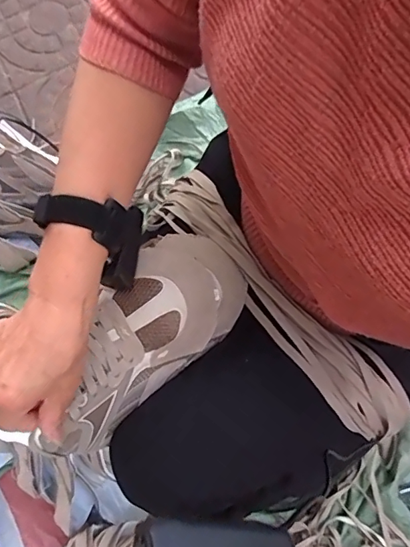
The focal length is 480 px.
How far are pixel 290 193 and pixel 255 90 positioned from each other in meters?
0.06

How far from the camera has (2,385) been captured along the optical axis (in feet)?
1.11

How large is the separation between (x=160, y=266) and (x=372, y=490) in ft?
1.76

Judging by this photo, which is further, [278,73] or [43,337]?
[43,337]

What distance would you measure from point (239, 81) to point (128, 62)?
0.12 meters

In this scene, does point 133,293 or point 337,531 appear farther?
point 337,531

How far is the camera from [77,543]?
621 mm

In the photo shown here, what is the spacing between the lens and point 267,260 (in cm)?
44.4

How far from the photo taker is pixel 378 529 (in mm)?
718

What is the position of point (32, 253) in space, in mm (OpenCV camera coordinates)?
(-306, -33, 845)

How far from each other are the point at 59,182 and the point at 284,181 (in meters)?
0.17

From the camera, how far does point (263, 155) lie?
0.28 metres

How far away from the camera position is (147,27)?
0.34 metres

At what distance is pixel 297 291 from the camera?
42.8cm

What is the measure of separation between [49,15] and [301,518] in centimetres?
106.1

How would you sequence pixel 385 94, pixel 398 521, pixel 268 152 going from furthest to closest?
pixel 398 521 → pixel 268 152 → pixel 385 94

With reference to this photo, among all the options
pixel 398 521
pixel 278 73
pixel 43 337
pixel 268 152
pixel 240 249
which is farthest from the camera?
pixel 398 521

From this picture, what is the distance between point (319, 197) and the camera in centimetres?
27.0

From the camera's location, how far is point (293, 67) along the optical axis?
0.23m

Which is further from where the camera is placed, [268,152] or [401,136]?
[268,152]

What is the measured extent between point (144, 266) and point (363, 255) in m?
0.22

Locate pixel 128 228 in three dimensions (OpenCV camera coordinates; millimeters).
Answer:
(-62, -35, 393)

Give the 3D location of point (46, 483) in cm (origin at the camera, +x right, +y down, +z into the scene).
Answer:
(-22.9, 30.2, 65.8)
